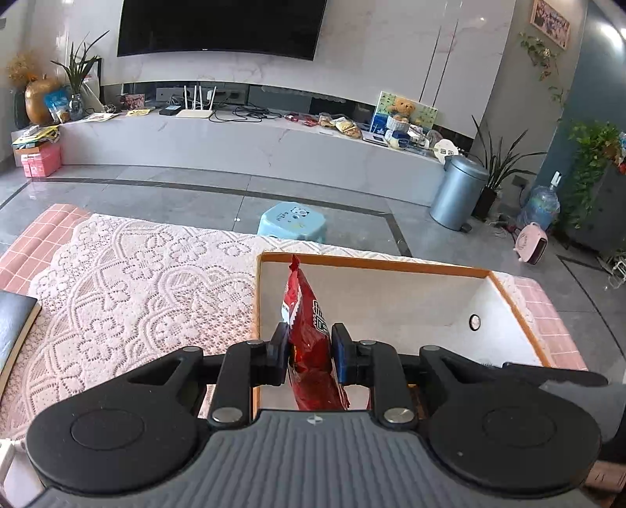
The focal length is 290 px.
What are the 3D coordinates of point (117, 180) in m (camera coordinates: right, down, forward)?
(-1.071, -0.441, 1.287)

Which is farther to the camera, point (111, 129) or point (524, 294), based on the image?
point (111, 129)

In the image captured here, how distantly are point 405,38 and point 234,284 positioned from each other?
5.537 ft

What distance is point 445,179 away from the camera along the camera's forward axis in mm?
1489

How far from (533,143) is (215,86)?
224.5 cm

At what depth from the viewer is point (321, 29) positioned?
48.19 inches

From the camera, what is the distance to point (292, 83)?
1443mm

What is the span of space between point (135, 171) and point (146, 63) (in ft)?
2.274

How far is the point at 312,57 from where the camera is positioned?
1.268 m

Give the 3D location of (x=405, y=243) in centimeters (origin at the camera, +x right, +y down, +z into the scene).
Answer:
(43.1, -8.4, 132.9)

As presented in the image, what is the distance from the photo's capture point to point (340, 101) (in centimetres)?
156.7

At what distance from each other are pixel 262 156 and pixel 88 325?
1.365 meters

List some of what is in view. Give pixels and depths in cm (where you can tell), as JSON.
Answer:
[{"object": "grey bin", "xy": [457, 192], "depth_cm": 143.1}, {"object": "pink lace cloth", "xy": [137, 293]}, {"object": "red chip bag", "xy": [307, 332], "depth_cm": 12.5}, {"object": "blue stool", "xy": [291, 220], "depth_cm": 100.0}, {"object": "dark book", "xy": [14, 324]}, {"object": "long white TV bench", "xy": [234, 141], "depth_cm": 140.8}]

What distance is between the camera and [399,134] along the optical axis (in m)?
1.522

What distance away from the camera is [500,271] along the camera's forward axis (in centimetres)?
133.8

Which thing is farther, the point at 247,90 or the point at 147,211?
the point at 247,90

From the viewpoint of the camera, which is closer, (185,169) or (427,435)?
(427,435)

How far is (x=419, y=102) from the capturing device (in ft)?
4.975
